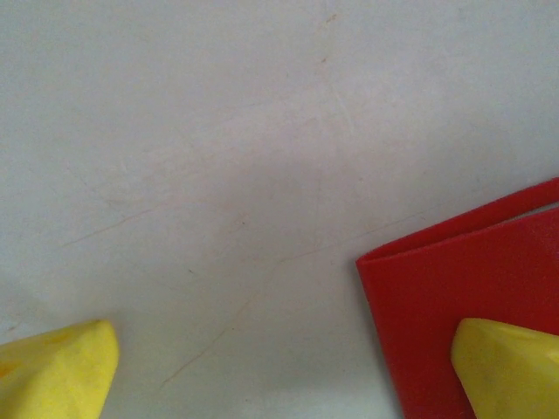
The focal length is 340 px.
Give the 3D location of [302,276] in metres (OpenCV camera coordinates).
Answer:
(0.007, 0.020, 0.101)

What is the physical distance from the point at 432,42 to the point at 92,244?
114mm

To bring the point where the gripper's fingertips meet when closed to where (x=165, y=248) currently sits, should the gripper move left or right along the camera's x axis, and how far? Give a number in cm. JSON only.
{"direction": "left", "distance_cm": 3.4}

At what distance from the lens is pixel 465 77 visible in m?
0.101

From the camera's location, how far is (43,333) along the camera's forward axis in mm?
83

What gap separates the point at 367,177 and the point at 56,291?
0.310 ft

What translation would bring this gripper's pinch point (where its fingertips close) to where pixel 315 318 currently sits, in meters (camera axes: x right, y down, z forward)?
(0.009, -0.002, 0.008)

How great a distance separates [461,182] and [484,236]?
0.018m

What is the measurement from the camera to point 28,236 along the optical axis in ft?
0.311

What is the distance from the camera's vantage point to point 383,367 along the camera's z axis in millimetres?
104

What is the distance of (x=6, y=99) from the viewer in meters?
0.092

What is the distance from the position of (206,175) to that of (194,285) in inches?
1.24

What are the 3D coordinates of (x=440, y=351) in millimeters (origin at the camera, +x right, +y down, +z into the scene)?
(45, 40, 95)

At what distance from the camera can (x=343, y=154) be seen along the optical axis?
10.0cm

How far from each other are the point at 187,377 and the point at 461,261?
0.278 feet

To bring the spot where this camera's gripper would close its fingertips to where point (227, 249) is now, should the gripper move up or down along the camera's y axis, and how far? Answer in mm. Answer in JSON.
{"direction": "up", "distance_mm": 23}

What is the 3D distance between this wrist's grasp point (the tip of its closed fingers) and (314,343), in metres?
0.013

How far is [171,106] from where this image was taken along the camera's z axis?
96mm

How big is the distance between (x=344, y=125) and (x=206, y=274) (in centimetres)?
5.9

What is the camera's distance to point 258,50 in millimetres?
96

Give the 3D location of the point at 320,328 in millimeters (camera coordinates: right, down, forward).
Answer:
(12, 36, 102)

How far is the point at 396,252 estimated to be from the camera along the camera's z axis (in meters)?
0.100
